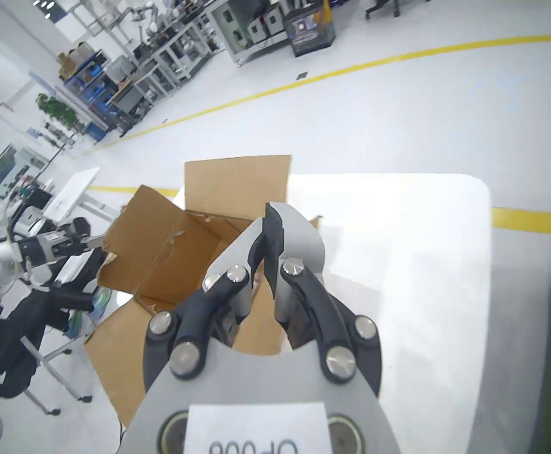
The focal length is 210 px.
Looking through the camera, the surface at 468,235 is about 34.4 cm away.
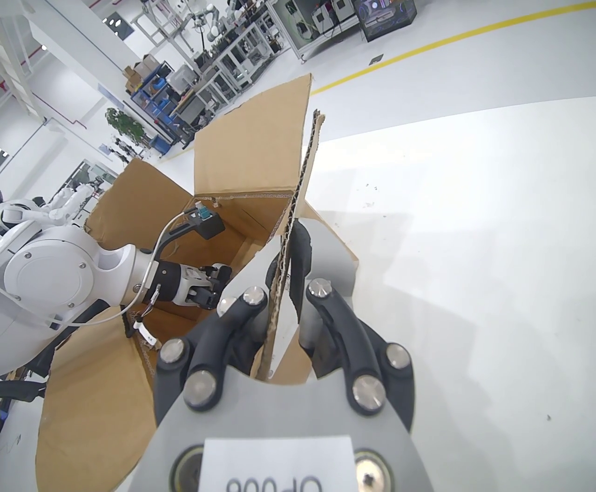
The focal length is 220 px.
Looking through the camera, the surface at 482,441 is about 16.6 cm away.
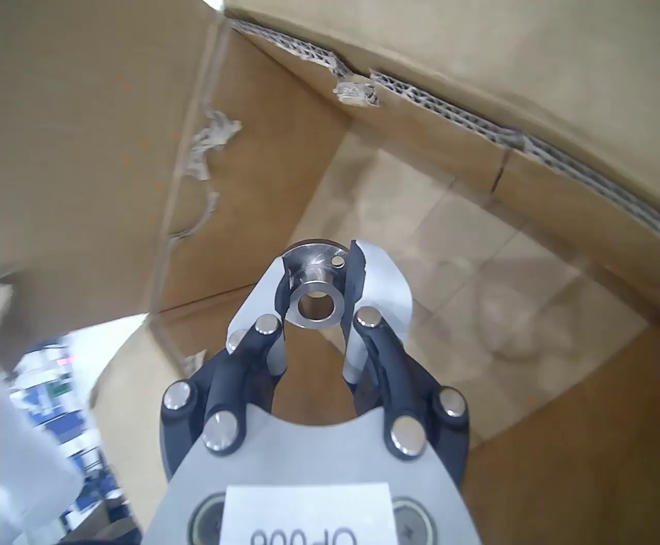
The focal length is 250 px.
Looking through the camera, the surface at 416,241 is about 22.6 cm away.
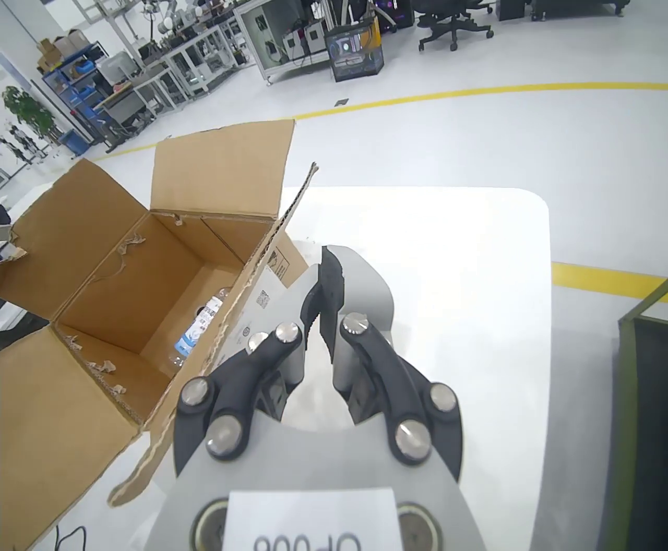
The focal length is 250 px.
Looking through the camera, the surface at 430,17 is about 216.4 cm away.
